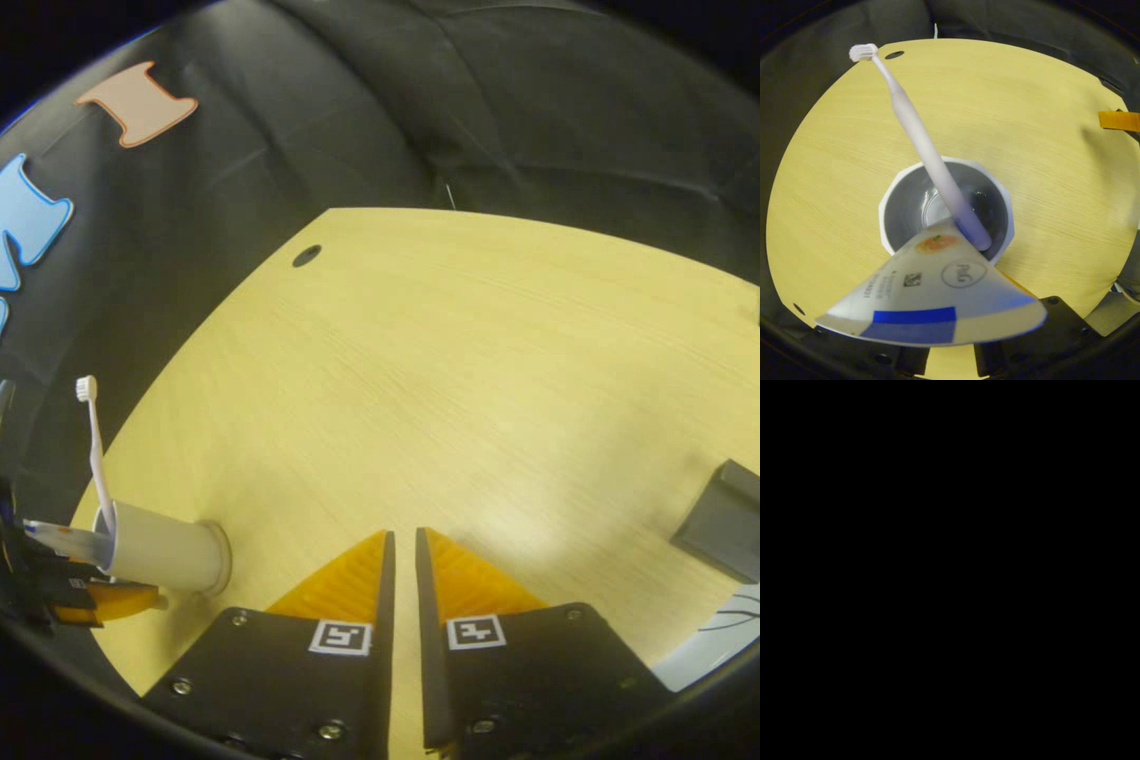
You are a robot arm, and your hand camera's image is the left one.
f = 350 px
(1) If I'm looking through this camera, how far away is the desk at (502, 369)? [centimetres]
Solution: Somewhere near 21.4 cm.
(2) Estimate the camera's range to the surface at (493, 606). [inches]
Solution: Maybe 3.0 in.
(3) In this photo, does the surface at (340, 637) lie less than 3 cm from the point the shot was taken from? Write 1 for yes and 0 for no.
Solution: 0
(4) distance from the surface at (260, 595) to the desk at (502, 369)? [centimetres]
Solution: Straight line: 25.0 cm.
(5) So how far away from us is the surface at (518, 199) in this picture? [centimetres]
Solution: 53.1 cm from the camera.
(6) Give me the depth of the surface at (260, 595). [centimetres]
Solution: Maybe 19.6 cm.
